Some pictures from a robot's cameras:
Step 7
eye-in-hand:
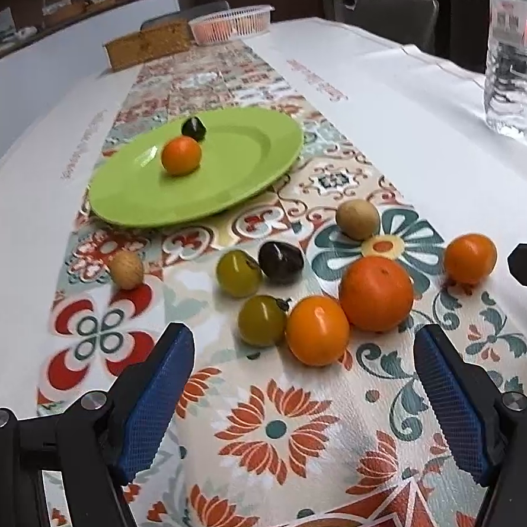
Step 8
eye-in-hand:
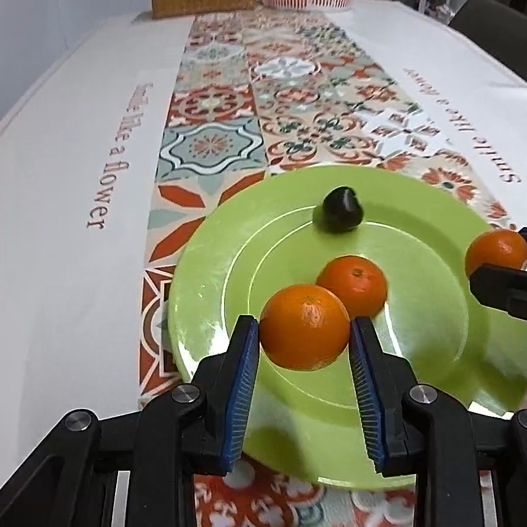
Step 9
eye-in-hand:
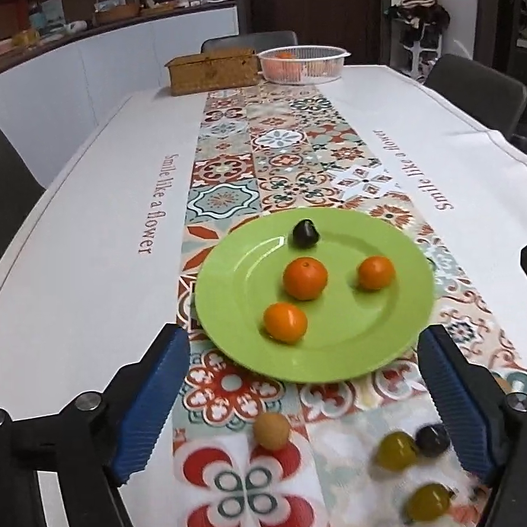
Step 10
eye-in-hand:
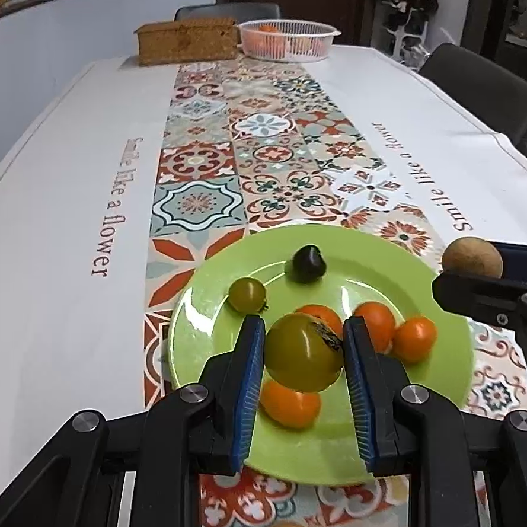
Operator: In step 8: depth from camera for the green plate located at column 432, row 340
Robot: Estimated at 19.4 centimetres.
